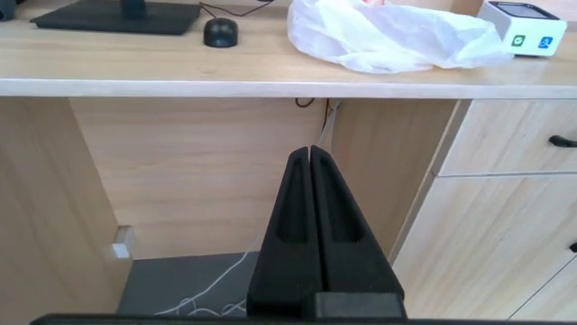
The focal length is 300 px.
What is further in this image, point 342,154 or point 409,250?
point 342,154

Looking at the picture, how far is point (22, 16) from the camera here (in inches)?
19.45

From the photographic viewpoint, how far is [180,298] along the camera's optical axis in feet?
3.541

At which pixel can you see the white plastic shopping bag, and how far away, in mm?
(396, 36), 351 mm

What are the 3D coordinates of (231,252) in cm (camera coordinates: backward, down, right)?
(-123.3, 35.1, -21.0)

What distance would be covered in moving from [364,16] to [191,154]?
68.6cm

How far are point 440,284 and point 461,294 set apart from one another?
0.094 metres

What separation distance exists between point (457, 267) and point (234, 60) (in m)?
0.600

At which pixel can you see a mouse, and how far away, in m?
(221,32), 0.424 m

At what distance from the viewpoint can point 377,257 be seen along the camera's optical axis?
0.071 metres

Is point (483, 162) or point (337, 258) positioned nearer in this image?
point (337, 258)

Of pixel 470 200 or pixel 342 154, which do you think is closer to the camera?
pixel 470 200

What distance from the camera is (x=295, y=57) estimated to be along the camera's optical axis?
41.1cm

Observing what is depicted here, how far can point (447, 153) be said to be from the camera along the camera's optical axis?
0.436 meters

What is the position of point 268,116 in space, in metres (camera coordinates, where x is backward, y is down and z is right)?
(-0.858, -0.153, -0.039)

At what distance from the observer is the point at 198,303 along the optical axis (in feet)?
3.498

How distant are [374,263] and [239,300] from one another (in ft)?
3.701

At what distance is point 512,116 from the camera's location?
414 millimetres

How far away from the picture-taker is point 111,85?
31.4 cm
